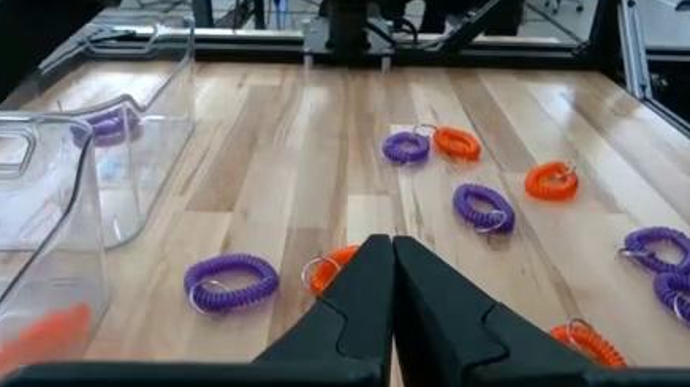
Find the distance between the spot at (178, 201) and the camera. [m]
The spot at (178, 201) sits about 0.399 metres away.
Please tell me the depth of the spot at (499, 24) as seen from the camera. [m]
Approximately 0.746 metres.
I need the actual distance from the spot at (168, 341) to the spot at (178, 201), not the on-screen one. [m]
Around 0.147 metres.
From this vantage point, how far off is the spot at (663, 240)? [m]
0.362 metres.
